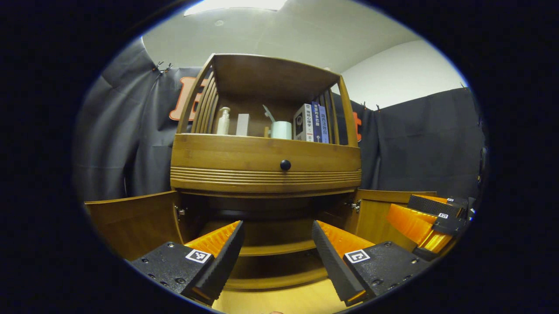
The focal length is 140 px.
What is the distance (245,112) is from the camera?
26.72 inches

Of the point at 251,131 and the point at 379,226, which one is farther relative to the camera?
the point at 251,131

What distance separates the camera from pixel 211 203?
0.576 m

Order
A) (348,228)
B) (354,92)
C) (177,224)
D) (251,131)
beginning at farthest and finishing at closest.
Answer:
(354,92), (251,131), (348,228), (177,224)

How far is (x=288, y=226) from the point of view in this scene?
53.1 centimetres

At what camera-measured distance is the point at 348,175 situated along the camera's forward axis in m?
0.363

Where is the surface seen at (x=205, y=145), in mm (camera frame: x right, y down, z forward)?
(-166, -34, 282)

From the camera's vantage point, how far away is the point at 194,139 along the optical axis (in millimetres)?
277

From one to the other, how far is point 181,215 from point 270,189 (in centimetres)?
24.6

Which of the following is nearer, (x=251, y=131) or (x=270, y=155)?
(x=270, y=155)

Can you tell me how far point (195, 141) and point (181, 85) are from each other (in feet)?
2.231

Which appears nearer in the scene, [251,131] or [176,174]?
[176,174]

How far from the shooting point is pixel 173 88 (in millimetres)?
557

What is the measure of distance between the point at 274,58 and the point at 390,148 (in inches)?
42.63

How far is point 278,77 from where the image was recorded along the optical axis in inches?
21.08

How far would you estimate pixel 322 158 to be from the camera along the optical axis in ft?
1.154

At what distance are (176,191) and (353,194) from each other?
49.4 centimetres

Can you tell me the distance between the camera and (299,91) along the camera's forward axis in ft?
2.107

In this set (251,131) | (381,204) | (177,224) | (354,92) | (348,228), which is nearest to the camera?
(177,224)

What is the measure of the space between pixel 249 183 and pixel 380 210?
343 millimetres

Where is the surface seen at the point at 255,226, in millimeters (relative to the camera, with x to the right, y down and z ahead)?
(-101, 327, 517)

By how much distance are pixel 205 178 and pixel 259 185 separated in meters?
0.120

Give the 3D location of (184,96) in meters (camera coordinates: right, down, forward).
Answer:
(-0.544, -0.405, 0.591)
